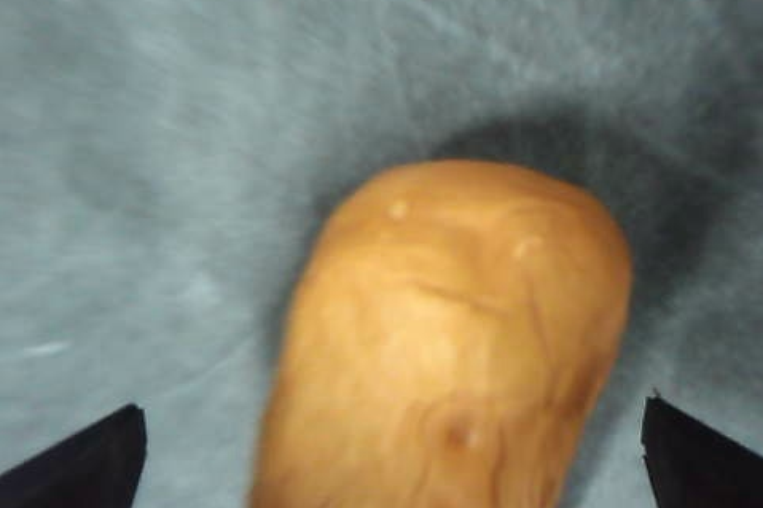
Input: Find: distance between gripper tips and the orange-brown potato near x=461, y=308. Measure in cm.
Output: Approx. 4.1cm
